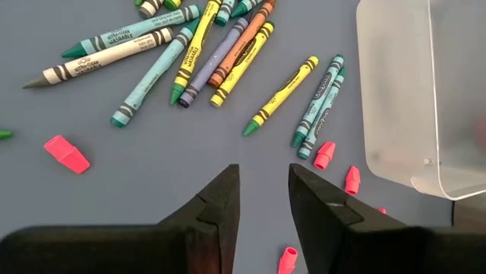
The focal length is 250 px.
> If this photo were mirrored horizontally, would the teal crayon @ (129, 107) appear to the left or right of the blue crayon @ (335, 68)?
right
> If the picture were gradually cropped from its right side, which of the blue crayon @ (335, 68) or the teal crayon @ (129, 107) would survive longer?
the teal crayon
